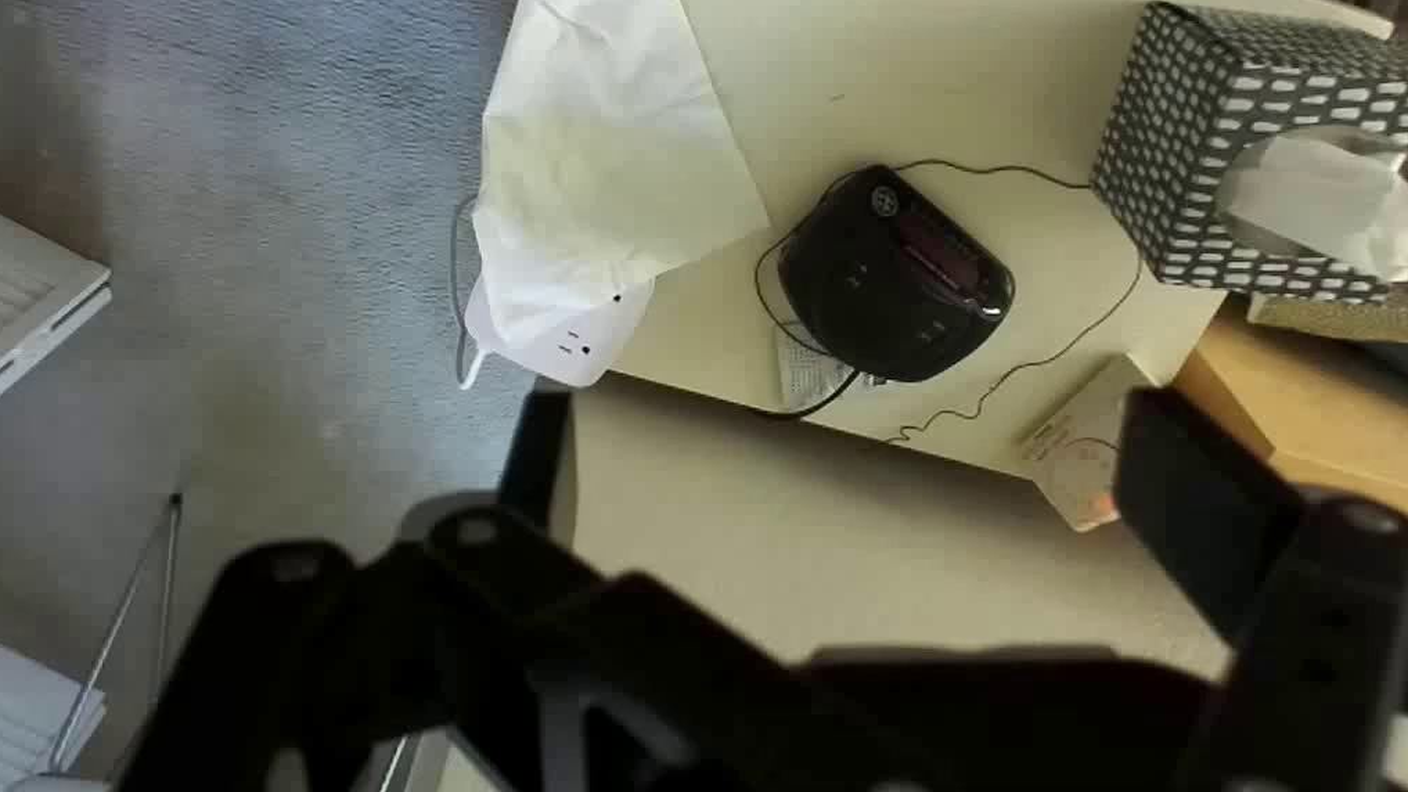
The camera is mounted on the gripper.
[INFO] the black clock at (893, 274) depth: 0.58 m
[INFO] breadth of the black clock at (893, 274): 0.13 m
